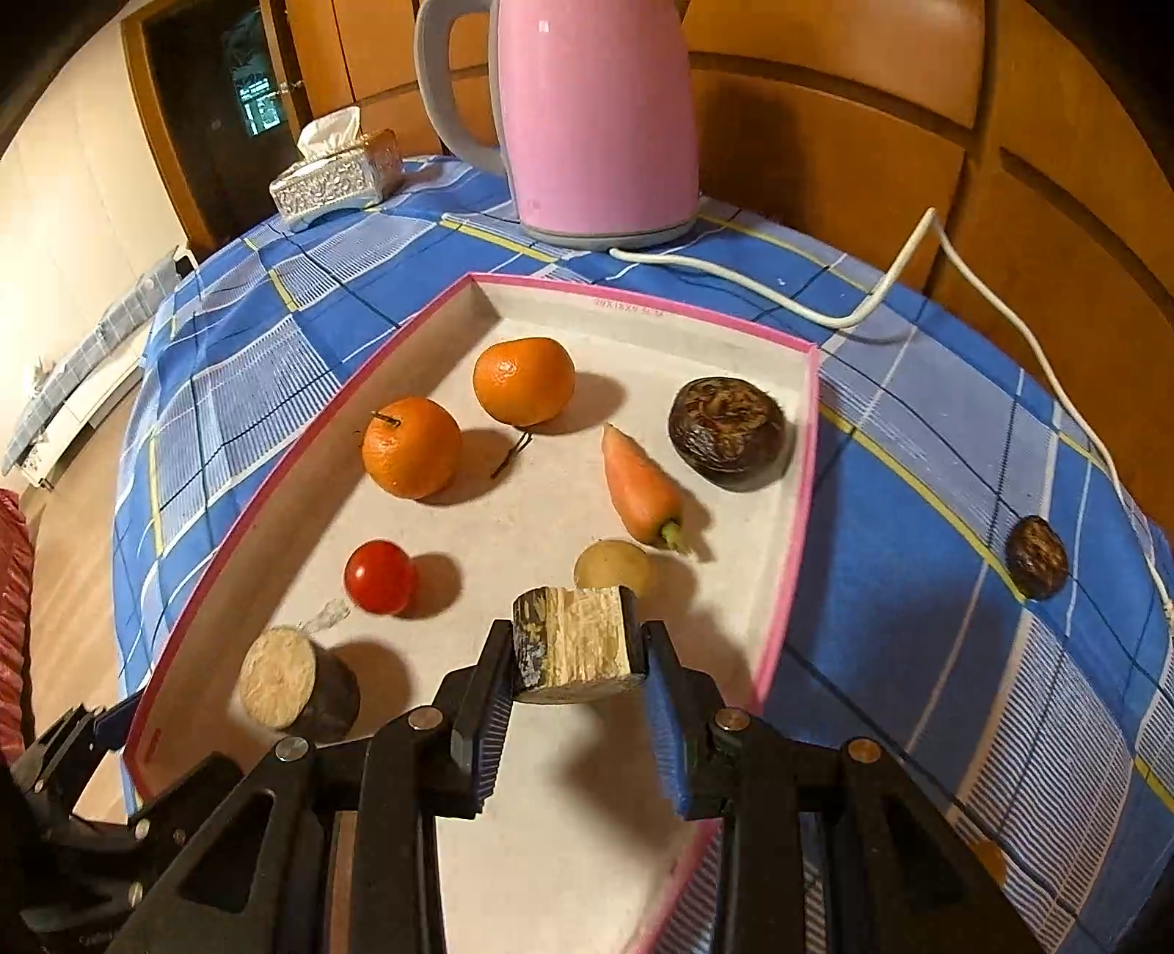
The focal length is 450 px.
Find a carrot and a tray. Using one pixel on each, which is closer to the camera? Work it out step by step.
Carrot: pixel (646, 498), depth ≈ 14.8 cm
Tray: pixel (577, 859), depth ≈ 10.5 cm
Compare the depths: 10.5 < 14.8
Answer: tray
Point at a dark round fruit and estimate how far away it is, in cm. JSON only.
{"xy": [727, 428], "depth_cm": 15.6}
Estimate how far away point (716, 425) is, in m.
0.158
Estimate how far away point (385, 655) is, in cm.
14.3
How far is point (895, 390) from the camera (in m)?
0.202
